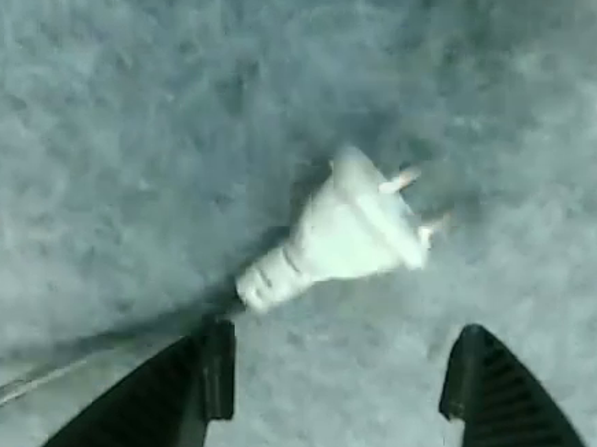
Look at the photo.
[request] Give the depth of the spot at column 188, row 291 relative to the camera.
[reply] 13.8cm.
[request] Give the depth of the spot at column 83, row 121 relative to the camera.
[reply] 11.6cm.
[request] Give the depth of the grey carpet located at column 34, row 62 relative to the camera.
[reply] 11.1cm.
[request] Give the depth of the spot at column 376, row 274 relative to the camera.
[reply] 13.5cm.
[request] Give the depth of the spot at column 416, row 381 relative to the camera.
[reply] 15.2cm.
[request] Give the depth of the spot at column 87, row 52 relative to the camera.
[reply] 11.0cm.
